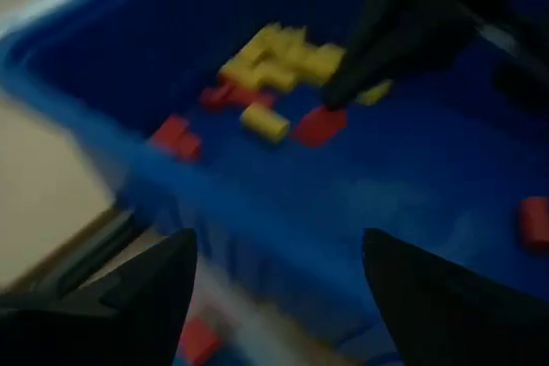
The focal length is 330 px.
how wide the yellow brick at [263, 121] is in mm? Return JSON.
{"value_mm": 37}
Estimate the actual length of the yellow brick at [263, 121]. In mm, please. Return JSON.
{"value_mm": 69}
